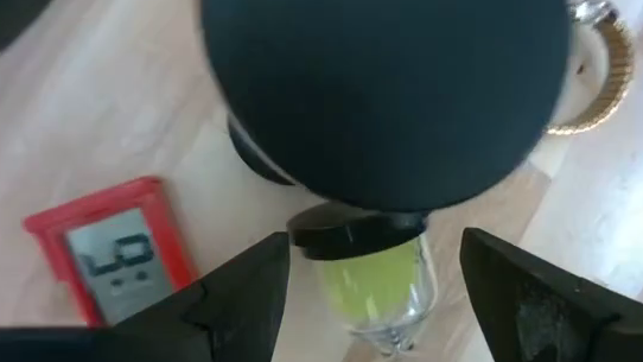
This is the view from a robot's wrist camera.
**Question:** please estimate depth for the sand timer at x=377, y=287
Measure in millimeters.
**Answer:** 113mm

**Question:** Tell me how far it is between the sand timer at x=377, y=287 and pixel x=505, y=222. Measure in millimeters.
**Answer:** 77mm

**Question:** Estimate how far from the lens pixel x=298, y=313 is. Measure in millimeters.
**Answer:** 143mm

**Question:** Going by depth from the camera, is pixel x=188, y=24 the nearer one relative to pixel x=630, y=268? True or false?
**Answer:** True

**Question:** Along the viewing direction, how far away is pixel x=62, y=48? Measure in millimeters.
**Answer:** 125mm

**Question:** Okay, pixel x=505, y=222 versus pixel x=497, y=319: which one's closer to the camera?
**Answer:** Pixel x=497, y=319

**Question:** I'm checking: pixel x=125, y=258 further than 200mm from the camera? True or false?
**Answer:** False

